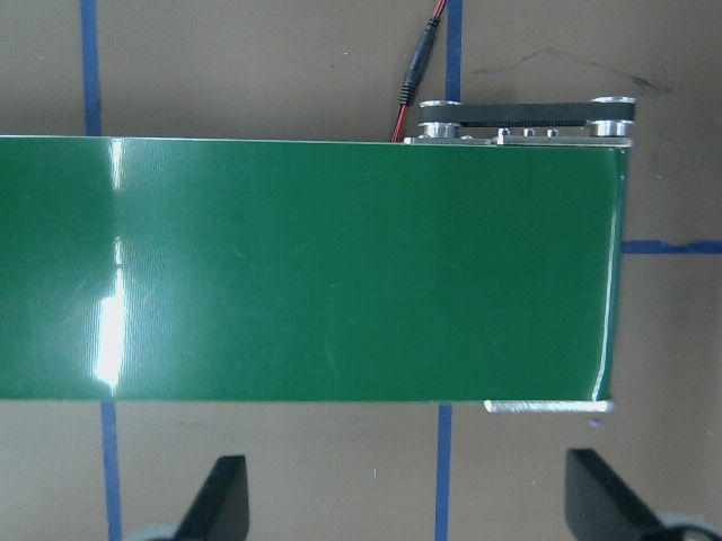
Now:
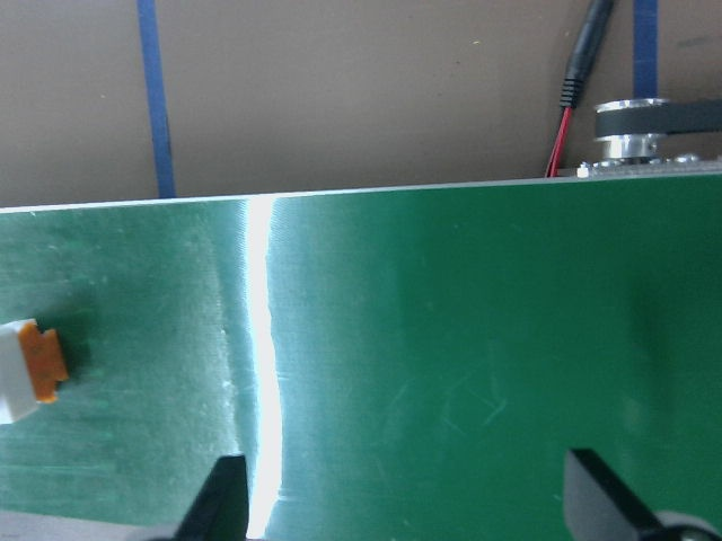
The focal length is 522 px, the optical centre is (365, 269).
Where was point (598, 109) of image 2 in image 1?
[421, 105]
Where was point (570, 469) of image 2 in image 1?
on the gripper
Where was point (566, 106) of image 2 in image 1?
[403, 104]
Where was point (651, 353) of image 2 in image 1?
[445, 255]
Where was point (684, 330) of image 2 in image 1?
[463, 241]
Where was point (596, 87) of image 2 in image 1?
[422, 93]
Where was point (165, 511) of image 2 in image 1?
[95, 384]
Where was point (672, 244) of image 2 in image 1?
[457, 187]
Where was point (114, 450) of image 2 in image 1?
[52, 336]
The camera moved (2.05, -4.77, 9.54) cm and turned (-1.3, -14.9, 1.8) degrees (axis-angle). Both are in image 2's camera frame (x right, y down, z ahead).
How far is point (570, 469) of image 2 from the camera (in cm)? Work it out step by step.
In image 1: it moves with the camera, so can't triangulate
Depth ≈ 14.2 cm
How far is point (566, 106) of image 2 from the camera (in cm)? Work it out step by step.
In image 1: (403, 104)
Lens distortion: small
Without the rotation = (403, 104) rotated by (1.3, 14.9, -1.8) degrees = (540, 78)
Shift in y = 78 - 106 = -28 px
Pixels from centre = 78 - 269 = -191 px
Depth = (focal length × move down - pixels from centre × move ahead) / shift = (522 × (-4.77) - (-191) × 9.54) / (-28) = (-2489.94 - (-1822.14)) / (-28) = -667.8 / (-28) = 23.8 cm
